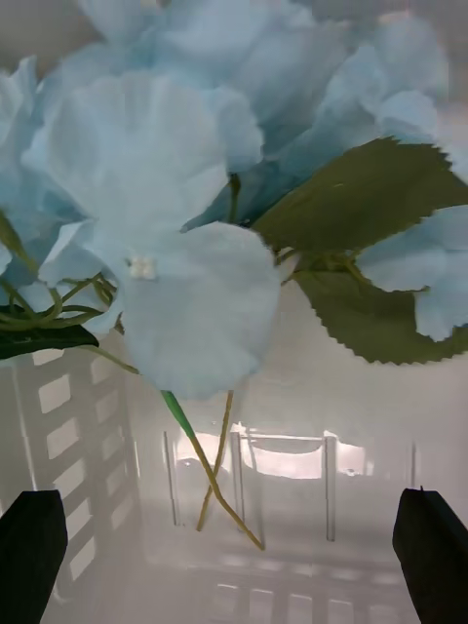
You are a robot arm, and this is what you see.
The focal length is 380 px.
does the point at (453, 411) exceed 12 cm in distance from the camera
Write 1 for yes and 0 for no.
1
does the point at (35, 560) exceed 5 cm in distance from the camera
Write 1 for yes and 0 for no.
1
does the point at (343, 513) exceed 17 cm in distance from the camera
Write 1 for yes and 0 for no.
1
